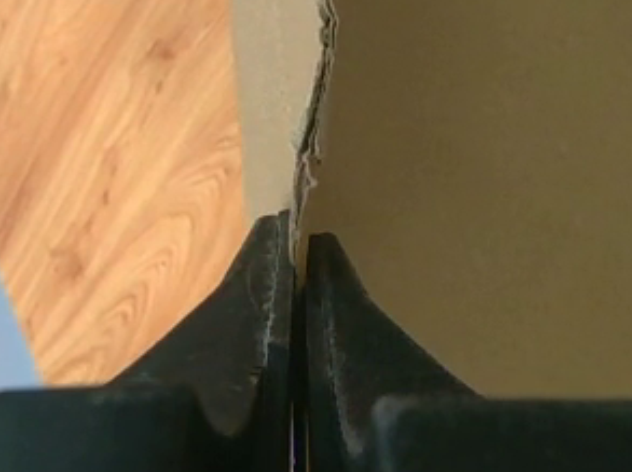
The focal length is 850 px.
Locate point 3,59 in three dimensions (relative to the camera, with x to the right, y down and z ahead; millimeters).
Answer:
(-235, -132, 617)

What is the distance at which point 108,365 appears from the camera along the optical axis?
1.885 ft

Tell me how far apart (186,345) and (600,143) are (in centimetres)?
17.4

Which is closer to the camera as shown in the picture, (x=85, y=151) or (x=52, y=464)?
(x=52, y=464)

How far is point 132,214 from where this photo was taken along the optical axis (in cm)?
52.7

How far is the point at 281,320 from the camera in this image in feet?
0.328

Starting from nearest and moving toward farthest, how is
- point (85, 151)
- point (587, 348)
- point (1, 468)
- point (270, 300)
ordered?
point (1, 468) → point (270, 300) → point (587, 348) → point (85, 151)

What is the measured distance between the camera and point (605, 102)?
0.233 metres

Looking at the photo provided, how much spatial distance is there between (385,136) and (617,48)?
0.089 meters

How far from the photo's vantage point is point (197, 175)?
0.474 meters

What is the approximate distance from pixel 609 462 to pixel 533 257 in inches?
7.62

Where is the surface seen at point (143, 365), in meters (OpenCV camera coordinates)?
(-0.017, 0.013, 0.086)

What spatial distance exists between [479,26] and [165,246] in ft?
1.112

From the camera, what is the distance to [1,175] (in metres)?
0.647

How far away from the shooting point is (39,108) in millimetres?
588

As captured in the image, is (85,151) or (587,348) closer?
(587,348)

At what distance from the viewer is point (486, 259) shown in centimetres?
21.1

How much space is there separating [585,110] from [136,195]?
1.133 ft

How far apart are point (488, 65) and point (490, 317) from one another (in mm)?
63

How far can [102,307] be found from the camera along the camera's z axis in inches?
22.44

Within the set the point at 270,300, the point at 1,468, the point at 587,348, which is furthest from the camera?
the point at 587,348

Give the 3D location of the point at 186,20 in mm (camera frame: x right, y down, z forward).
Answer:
(-72, -120, 459)
